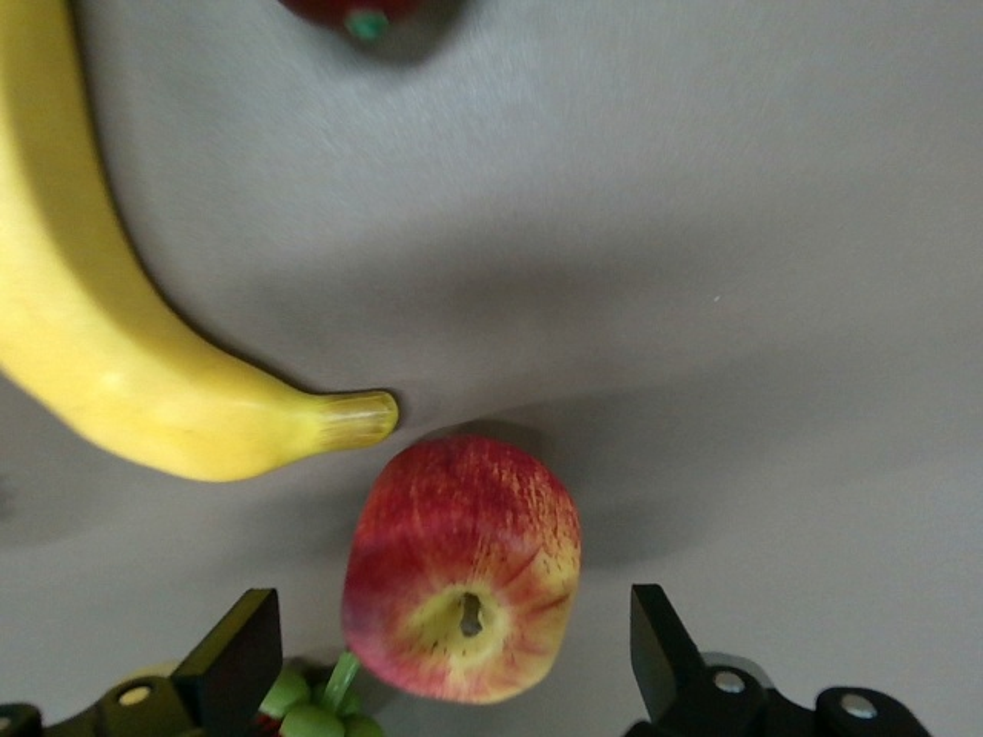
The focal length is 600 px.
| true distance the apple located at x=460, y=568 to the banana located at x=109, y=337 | 110 millimetres |
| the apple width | 60 millimetres |
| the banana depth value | 156 millimetres |
